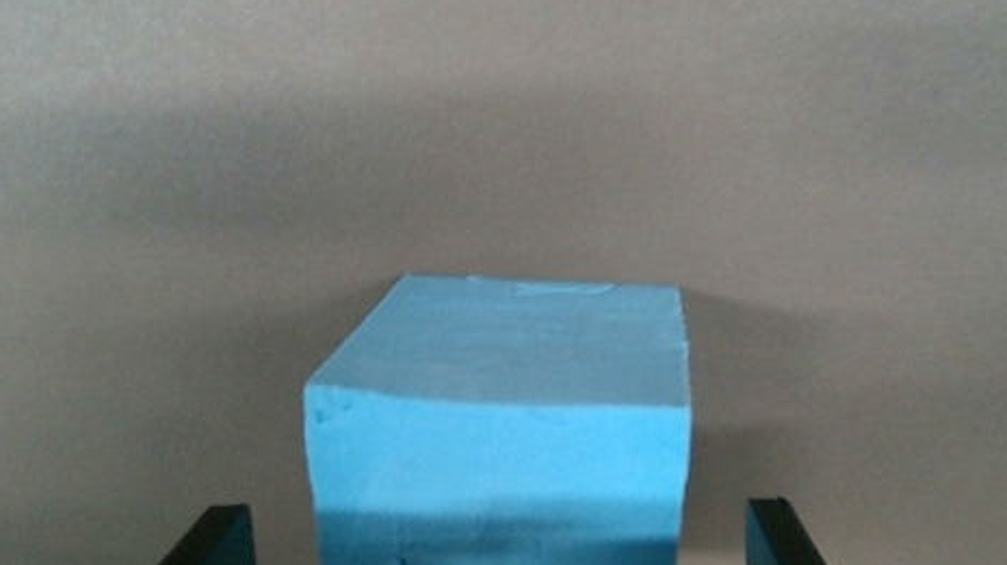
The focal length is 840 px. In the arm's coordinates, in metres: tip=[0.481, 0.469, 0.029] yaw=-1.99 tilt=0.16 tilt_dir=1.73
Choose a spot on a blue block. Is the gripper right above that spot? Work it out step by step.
Blue block: at (499, 496)
Where the gripper would land: (502, 520)
Offset right in the picture ≈ 0.006 m
Offset up in the picture ≈ 0.025 m
Picture right, in the arm's axes = (cos(yaw), sin(yaw)) = (cos(-1.99), sin(-1.99)) = (-0.407, -0.913)
Picture up, in the arm's axes = (-sin(yaw), cos(yaw)) = (0.913, -0.407)
Move = offset right × picture right + offset up × picture up = 0.006 × (-0.407, -0.913) + 0.025 × (0.913, -0.407) = (0.020, -0.016) m
Target = tip + move = (0.481, 0.469) + (0.020, -0.016) = (0.501, 0.453) m
Distance to move = √(0.020² + (-0.016)²) = 0.026 m
Lined up (within 0.02 m)? 0.026 ≥ 0.02, so no
